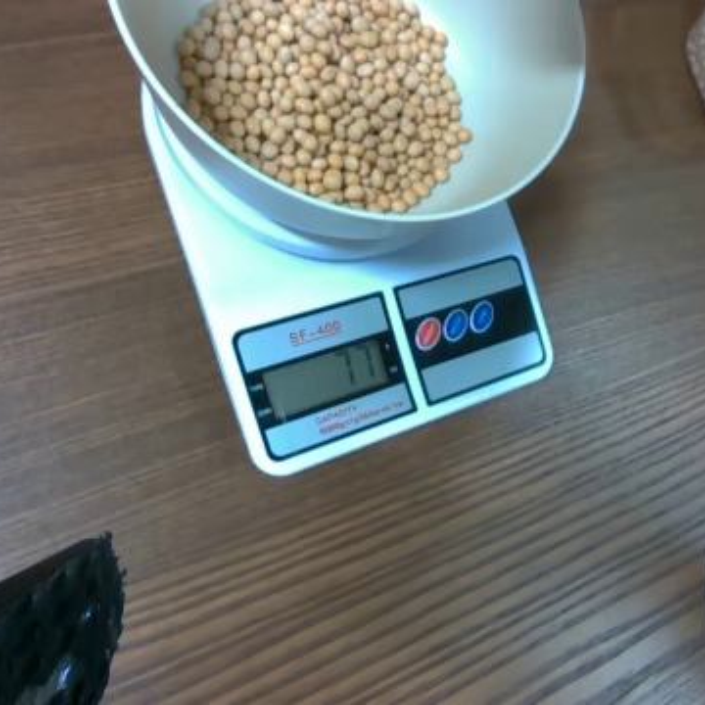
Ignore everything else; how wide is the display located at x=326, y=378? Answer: I'd estimate 2.2 centimetres.
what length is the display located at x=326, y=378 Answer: I make the display located at x=326, y=378 about 5.1 centimetres.
